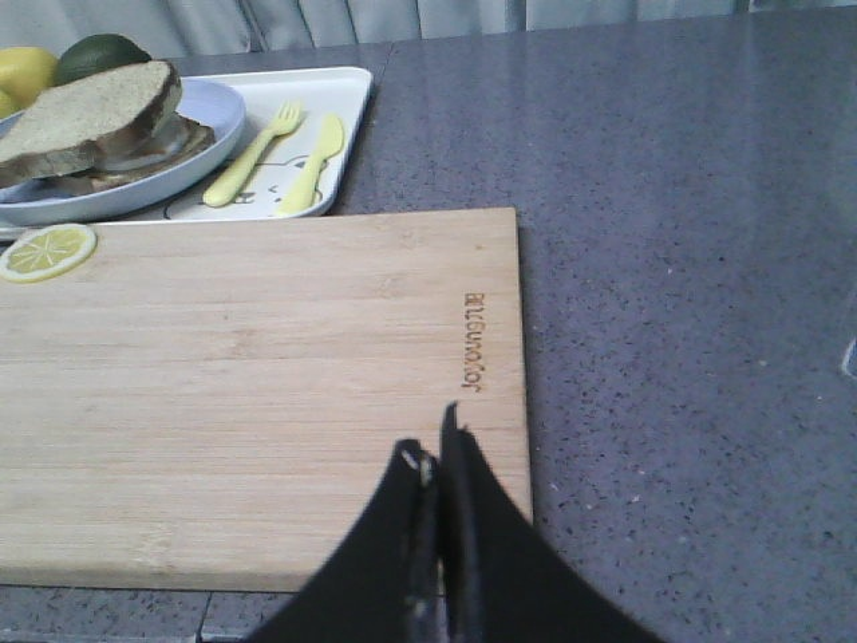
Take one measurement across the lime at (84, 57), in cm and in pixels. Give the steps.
True size ≈ 6.9 cm
Endpoints: (58, 65), (134, 44)
Size in the image = √((134 − 58)² + (65 − 44)²) = 79 px
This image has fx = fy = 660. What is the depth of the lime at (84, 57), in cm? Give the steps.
Distance from the camera = focal length × true size ÷ size in the image = 660 × 6.9 ÷ 79 = 57.6 cm
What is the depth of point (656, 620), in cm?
23.3
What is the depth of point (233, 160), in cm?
52.9
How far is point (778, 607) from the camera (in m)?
0.232
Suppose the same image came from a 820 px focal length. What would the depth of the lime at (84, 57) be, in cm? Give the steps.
Distance from the camera = focal length × true size ÷ size in the image = 820 × 6.9 ÷ 79 = 71.6 cm
